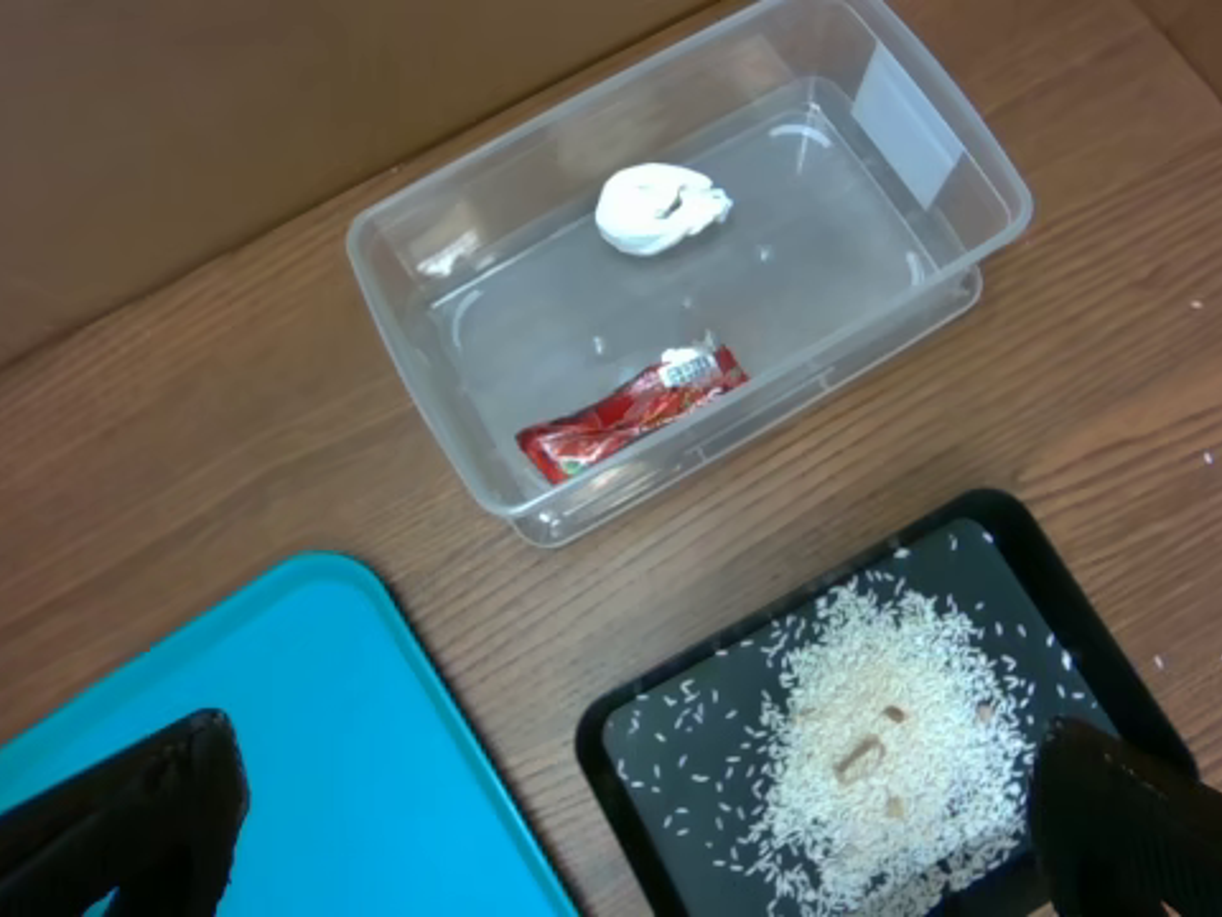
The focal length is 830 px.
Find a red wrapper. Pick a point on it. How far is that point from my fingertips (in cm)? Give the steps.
Where the fingertips would meet: pixel (629, 758), depth ≈ 9.5 cm
Red wrapper: pixel (698, 370), depth ≈ 49.1 cm
Forward = object depth - fingertip depth = 49.1 - 9.5 = 39.6 cm
Right of the fingertips ≈ 4.0 cm
Down from the fingertips ≈ -8.5 cm
Total distance = sqrt(forward^2 + right^2 + down^2) = sqrt(39.6^2 + 4.0^2 + (-8.5)^2) = 40.7 cm
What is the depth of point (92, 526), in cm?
51.3
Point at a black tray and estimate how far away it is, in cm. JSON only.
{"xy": [976, 556], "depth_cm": 47.0}
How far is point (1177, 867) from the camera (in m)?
0.070
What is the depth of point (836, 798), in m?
0.444
